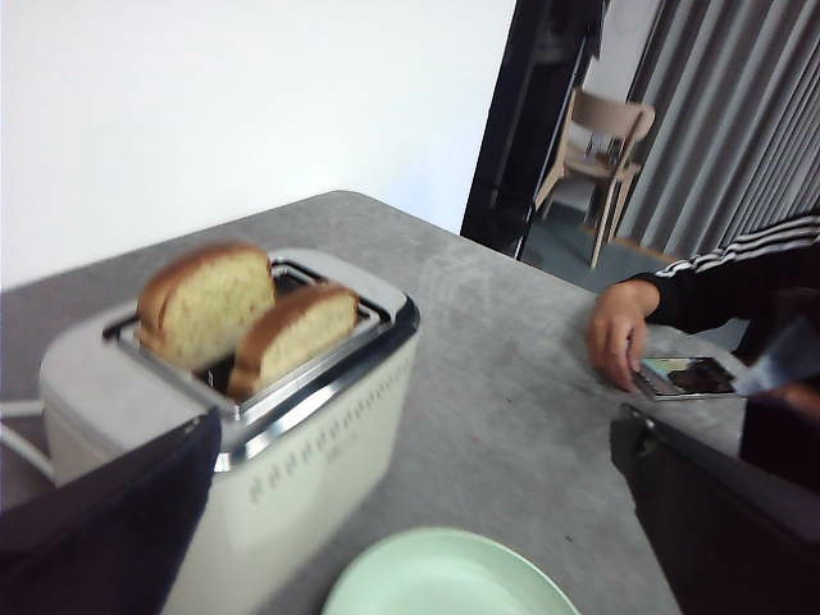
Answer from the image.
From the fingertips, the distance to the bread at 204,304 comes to 0.299 meters.
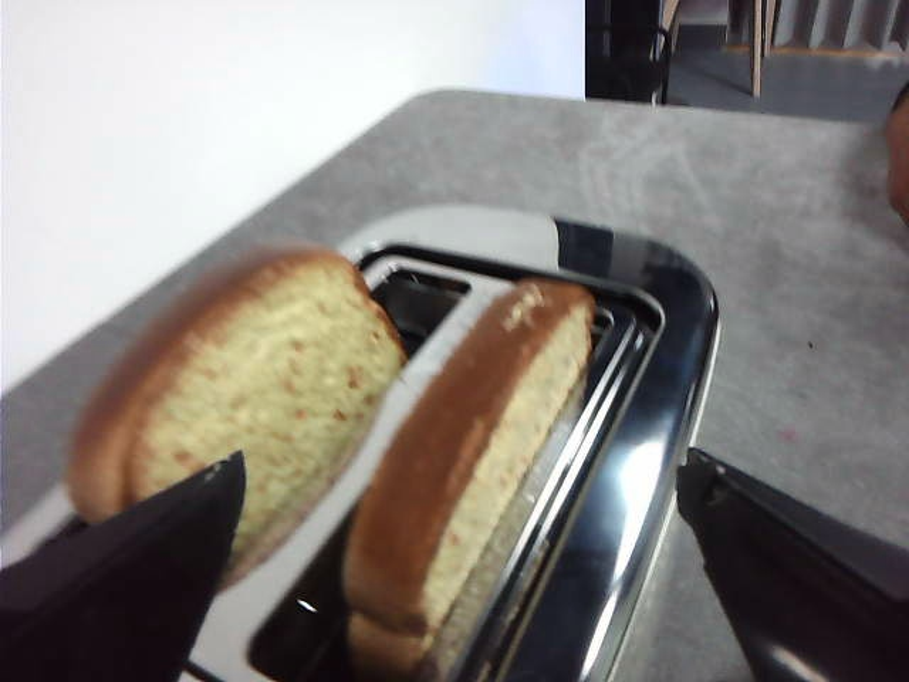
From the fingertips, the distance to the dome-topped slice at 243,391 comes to 0.081 meters.
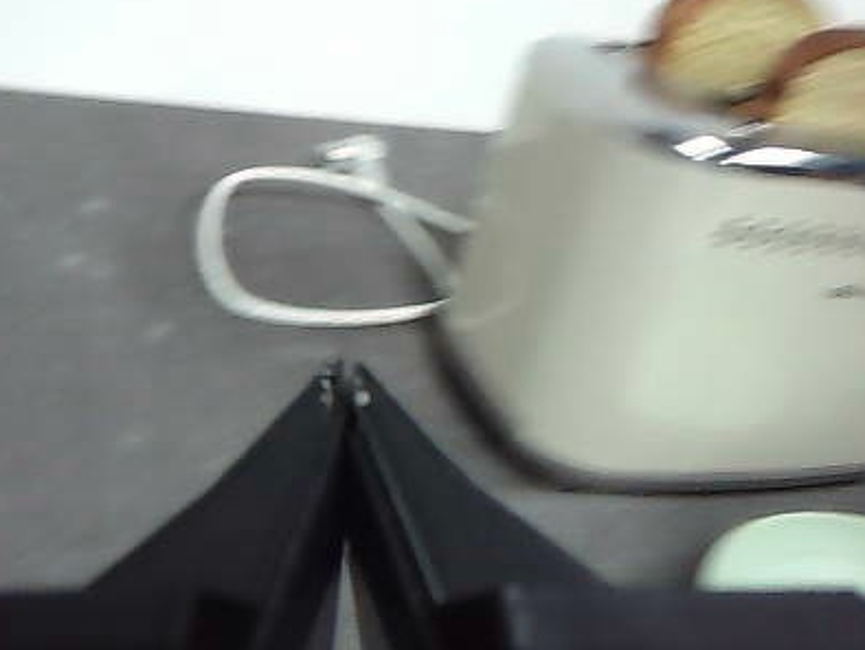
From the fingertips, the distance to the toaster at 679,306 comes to 0.316 meters.
